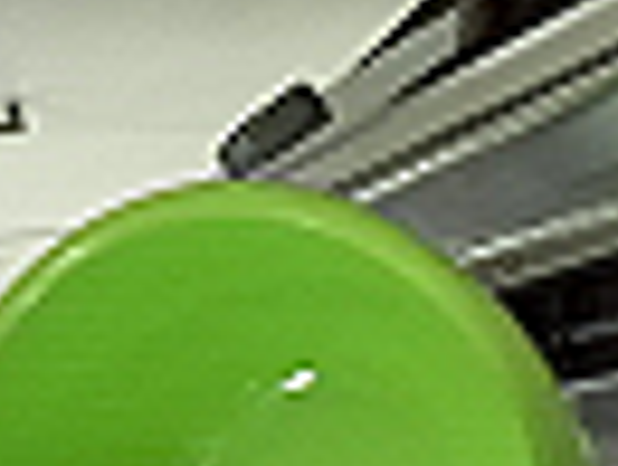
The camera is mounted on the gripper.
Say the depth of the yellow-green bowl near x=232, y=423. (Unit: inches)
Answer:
Around 7.7 inches.
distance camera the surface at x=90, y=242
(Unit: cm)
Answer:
Around 17.4 centimetres.
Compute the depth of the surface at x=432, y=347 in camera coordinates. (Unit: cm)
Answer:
Around 16.2 centimetres.
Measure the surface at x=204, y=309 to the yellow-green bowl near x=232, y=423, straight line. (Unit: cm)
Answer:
Around 3.1 centimetres.
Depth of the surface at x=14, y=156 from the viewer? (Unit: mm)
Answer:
Around 953 millimetres.
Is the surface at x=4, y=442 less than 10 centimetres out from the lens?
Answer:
No.
